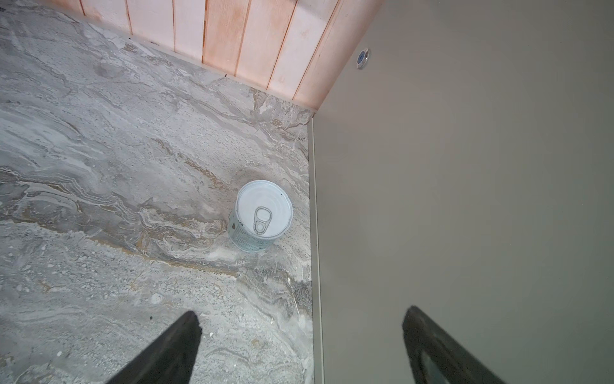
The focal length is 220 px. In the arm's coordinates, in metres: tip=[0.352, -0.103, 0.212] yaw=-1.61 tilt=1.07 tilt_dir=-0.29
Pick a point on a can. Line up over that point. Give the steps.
Can: at (261, 213)
Going straight down, the gripper lands at: (227, 333)
Gap right in the picture ≈ 0.011 m
Gap up in the picture ≈ 0.117 m
Picture right, in the arm's axes = (cos(yaw), sin(yaw)) = (cos(-1.61), sin(-1.61)) = (-0.039, -0.999)
Picture up, in the arm's axes = (-sin(yaw), cos(yaw)) = (0.999, -0.039)
Move = gap right × picture right + gap up × picture up = 0.011 × (-0.039, -0.999) + 0.117 × (0.999, -0.039) = (0.116, -0.016) m
Goal = tip + move = (0.352, -0.103) + (0.116, -0.016) = (0.468, -0.119) m
Distance to move = √(0.116² + (-0.016)²) = 0.117 m
Lined up already (within 0.02 m)? 0.117 ≥ 0.02, so no
